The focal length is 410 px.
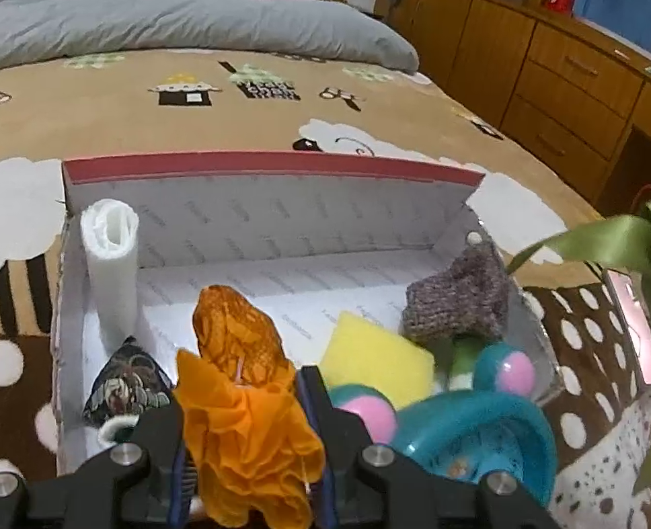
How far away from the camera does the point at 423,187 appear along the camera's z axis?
10.93 inches

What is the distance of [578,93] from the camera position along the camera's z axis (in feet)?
3.93

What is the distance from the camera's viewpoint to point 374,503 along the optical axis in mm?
72

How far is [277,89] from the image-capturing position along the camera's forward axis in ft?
2.07

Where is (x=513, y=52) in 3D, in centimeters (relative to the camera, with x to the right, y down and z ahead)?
(80.6, -84.5, 139.7)

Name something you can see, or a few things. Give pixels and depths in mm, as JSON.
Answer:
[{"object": "open box", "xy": [263, 170], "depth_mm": 225}, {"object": "orange bow", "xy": [245, 415], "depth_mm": 84}]

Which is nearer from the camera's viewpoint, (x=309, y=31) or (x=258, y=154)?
(x=258, y=154)

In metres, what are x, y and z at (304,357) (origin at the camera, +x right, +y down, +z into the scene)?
(-0.012, 0.055, 0.240)

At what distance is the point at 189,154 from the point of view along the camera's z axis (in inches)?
7.82

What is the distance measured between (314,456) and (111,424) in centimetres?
9.7

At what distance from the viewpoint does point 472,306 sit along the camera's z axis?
23.3 cm

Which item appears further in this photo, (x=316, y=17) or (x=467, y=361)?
(x=316, y=17)

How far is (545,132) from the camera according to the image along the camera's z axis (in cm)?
136.3

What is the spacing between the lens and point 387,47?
0.96m

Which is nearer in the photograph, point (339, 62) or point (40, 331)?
point (40, 331)

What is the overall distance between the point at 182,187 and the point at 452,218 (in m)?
0.21

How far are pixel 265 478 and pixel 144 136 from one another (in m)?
0.43

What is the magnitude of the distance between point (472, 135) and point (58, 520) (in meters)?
0.78
